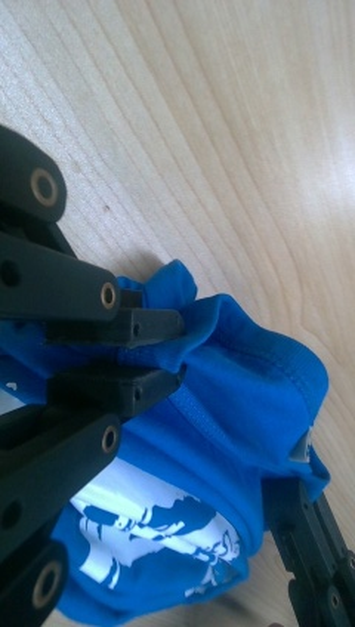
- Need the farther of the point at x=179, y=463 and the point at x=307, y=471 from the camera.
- the point at x=307, y=471
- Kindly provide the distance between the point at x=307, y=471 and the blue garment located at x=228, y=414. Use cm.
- 6.2 centimeters
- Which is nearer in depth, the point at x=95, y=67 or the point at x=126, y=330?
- the point at x=126, y=330
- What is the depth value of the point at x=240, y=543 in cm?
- 12.0 centimeters
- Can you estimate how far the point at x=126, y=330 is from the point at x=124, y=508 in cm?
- 5.6 centimeters
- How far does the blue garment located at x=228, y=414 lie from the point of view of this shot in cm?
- 11.3 centimeters
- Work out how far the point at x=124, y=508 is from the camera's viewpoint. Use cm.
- 9.3 centimeters
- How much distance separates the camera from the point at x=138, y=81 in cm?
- 11.8 centimeters
